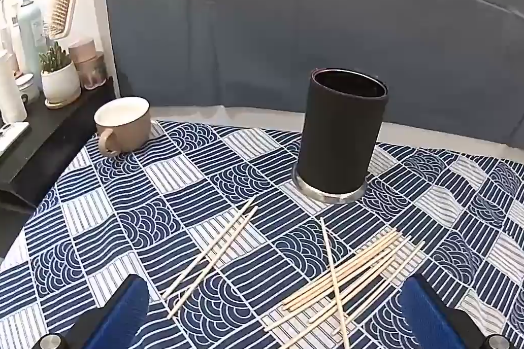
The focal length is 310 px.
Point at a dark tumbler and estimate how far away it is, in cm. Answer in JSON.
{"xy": [346, 105], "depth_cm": 34.9}
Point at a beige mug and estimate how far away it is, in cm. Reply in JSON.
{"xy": [123, 120], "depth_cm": 45.8}
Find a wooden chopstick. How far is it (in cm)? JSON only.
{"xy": [340, 308], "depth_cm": 30.9}
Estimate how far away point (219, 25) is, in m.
0.505
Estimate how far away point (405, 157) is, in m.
0.540
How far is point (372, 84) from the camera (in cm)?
40.1
